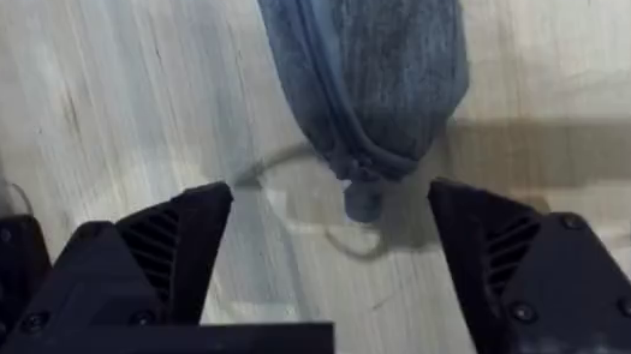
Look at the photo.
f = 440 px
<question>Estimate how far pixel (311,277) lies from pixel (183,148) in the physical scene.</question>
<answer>10.2 cm</answer>
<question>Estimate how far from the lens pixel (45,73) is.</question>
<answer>25.7 cm</answer>
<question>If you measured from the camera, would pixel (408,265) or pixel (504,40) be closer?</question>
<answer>pixel (504,40)</answer>
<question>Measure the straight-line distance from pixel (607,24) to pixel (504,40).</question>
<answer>4.4 cm</answer>
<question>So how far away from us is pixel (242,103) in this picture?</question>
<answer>23.5 cm</answer>
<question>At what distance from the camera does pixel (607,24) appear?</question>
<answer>19.1 cm</answer>
